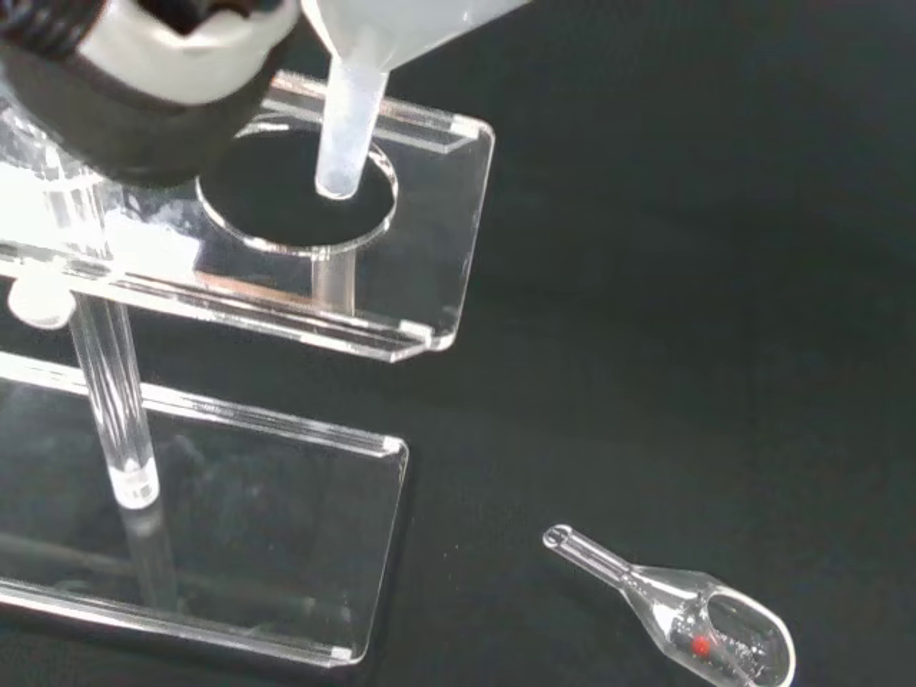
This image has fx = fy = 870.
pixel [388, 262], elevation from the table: 18.5 centimetres.
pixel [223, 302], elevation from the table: 18.1 centimetres.
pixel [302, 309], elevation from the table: 18.3 centimetres.
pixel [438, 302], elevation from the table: 18.5 centimetres.
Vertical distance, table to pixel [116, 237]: 18.3 centimetres.
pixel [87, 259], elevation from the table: 18.2 centimetres.
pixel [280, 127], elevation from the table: 18.5 centimetres.
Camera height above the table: 32.8 centimetres.
